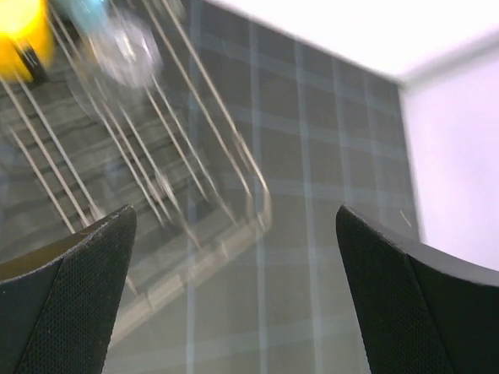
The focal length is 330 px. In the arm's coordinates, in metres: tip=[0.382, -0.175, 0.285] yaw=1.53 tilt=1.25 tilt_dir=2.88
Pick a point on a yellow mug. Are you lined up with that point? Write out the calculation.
Yellow mug: pixel (12, 38)
Where the gripper would land if it went straight down: (102, 251)
Error right in the picture ≈ -0.112 m
Error up in the picture ≈ 0.168 m
Picture right, in the arm's axes = (cos(yaw), sin(yaw)) = (cos(1.53), sin(1.53)) = (0.041, 0.999)
Picture up, in the arm's axes = (-sin(yaw), cos(yaw)) = (-0.999, 0.041)
Move = error right · picture right + error up · picture up = -0.112 · (0.041, 0.999) + 0.168 · (-0.999, 0.041) = (-0.172, -0.105) m
Target = tip + move = (0.382, -0.175) + (-0.172, -0.105) = (0.210, -0.280) m
Length of the move = √((-0.172)² + (-0.105)²) = 0.202 m
Lined up (within 0.02 m)? 0.202 ≥ 0.02, so no
